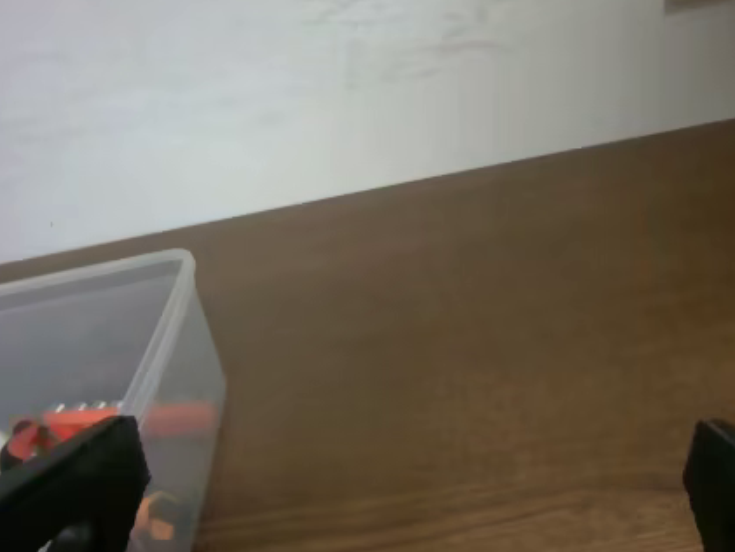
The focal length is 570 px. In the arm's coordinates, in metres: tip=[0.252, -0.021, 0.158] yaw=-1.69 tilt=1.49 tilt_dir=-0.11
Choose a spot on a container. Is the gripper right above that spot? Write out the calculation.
Container: at (86, 338)
Spot straight below the gripper: below the picture
Gap right in the picture ~ -0.227 m
Gap up in the picture ~ 0.211 m
Picture right, in the arm's axes = (cos(yaw), sin(yaw)) = (cos(-1.69), sin(-1.69)) = (-0.119, -0.993)
Picture up, in the arm's axes = (-sin(yaw), cos(yaw)) = (0.993, -0.119)
Move = gap right * picture right + gap up * picture up = -0.227 * (-0.119, -0.993) + 0.211 * (0.993, -0.119) = (0.237, 0.200) m
New position = tip + move = (0.252, -0.021) + (0.237, 0.200) = (0.489, 0.179) m
Distance to move = sqrt(0.237**2 + 0.200**2) = 0.310 m
Lined up (within 0.02 m)? 0.310 >= 0.02, so no
